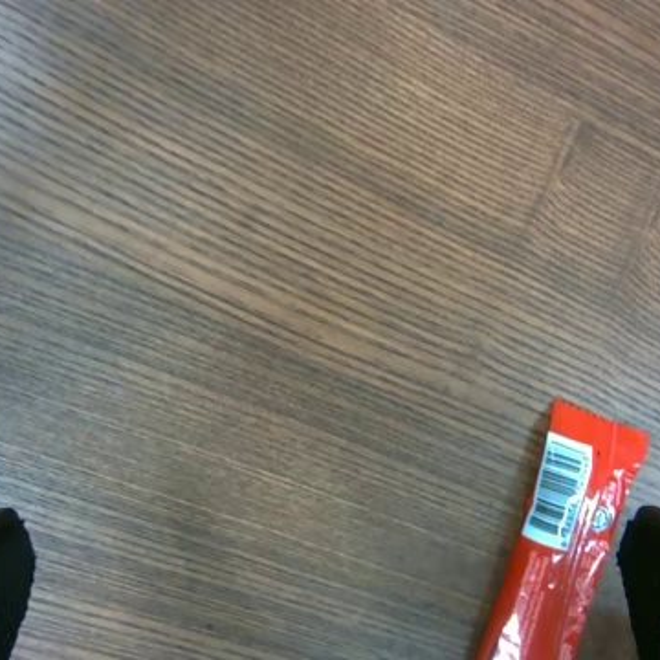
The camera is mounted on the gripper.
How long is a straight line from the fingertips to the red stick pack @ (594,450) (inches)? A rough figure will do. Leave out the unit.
5
